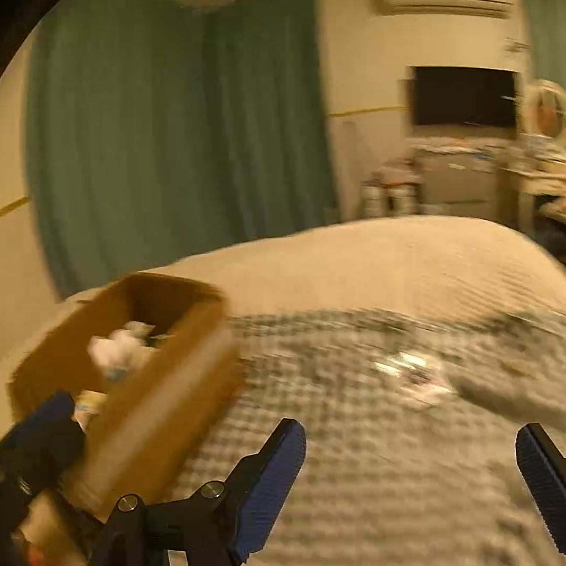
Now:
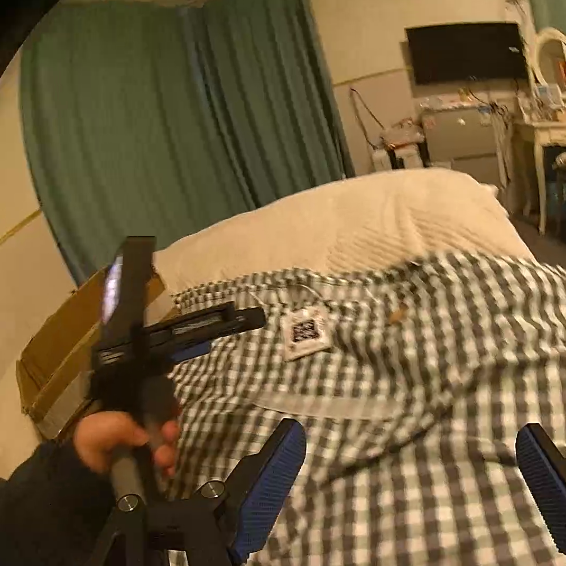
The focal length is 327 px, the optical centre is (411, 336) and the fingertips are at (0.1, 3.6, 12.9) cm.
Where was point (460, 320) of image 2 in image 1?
out of view
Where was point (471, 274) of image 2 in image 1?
out of view
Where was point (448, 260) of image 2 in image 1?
[544, 316]
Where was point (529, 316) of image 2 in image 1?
out of view
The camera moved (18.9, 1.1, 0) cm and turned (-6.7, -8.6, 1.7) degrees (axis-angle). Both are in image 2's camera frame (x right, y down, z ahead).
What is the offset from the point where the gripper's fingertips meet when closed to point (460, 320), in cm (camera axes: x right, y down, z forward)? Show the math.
Same point in image 1: out of view, so can't triangulate
Depth ~ 30.9 cm
Right of the camera = (x - centre x) * depth / focal length = (460 - 411) * 30.9 / 327 = 4.6 cm
Down from the camera = (y - centre y) * depth / focal length = (320 - 336) * 30.9 / 327 = -1.5 cm
Offset = (right, down, depth) - fingertips = (4.6, -1.5, 30.9) - (0.1, 3.6, 12.9) = (4.5, -5.1, 18.0) cm
Between the fingers? no
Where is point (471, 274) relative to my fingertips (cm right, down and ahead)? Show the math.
Same point in image 1: out of view, so can't triangulate
Depth ~ 33.5 cm
Right of the camera ~ 6.2 cm
Down from the camera ~ -6.6 cm
Offset = (right, down, depth) - fingertips = (6.2, -6.6, 33.5) - (0.1, 3.6, 12.9) = (6.1, -10.2, 20.6) cm
Between the fingers? no
